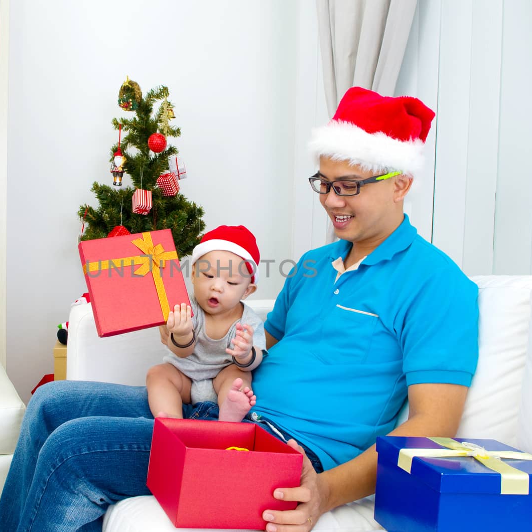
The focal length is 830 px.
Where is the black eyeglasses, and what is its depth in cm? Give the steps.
Position in the image: (345, 184)
Endpoints: (311, 187), (400, 174)
Apparent size = √((400 − 311)² + (187 − 174)²) = 90 px
Real size ≈ 17.0 cm
Distance from the camera = focal length × real size / apparent size = 830 × 17.0 / 90 = 156.8 cm
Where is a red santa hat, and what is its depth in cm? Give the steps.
Position in the image: (375, 132)
Endpoints: (312, 133), (428, 132)
Apparent size = √((428 − 312)² + (133 − 132)²) = 116 px
Real size ≈ 22.3 cm
Distance from the camera = focal length × real size / apparent size = 830 × 22.3 / 116 = 159.6 cm
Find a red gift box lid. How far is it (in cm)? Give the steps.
Position in the image: (132, 280)
Endpoints: (94, 320), (171, 239)
Apparent size = √((171 − 94)² + (320 − 239)²) = 112 px
Real size ≈ 22.6 cm
Distance from the camera = focal length × real size / apparent size = 830 × 22.6 / 112 = 167.5 cm
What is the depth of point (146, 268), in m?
1.670
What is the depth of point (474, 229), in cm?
228.6
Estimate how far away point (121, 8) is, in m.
3.091
